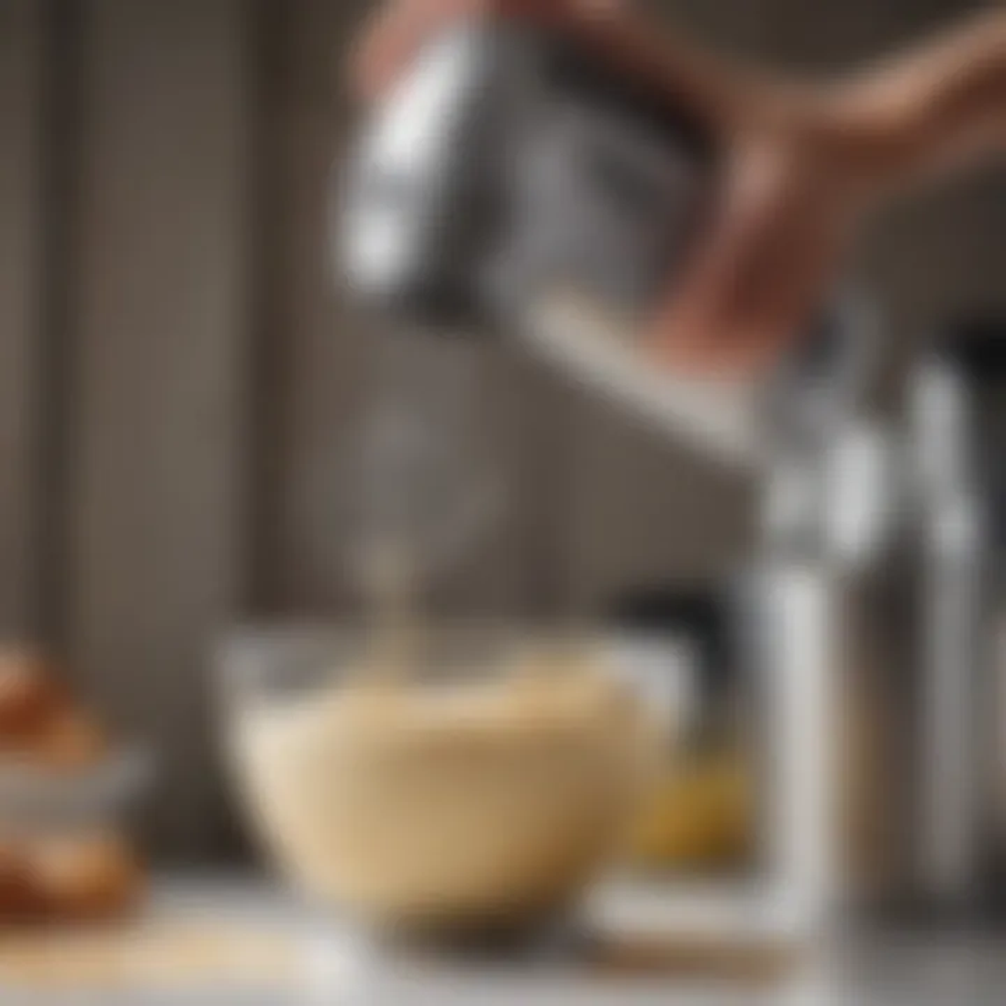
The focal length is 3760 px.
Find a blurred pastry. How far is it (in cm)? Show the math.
Location: (87, 876)
Opposite edges: (32, 868), (141, 886)
Apparent size = √((141 − 32)² + (886 − 868)²) = 110 px
Physical size ≈ 5.3 cm
Depth = focal length × physical size ÷ apparent size = 3760 × 5.3 ÷ 110 = 181.2 cm
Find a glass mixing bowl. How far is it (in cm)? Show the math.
Location: (439, 769)
Opposite edges: (229, 752), (644, 785)
Apparent size = √((644 − 229)² + (785 − 752)²) = 416 px
Physical size ≈ 18.8 cm
Depth = focal length × physical size ÷ apparent size = 3760 × 18.8 ÷ 416 = 169.9 cm
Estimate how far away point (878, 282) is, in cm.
232.9
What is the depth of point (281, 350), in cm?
227.2
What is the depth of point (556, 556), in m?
2.301
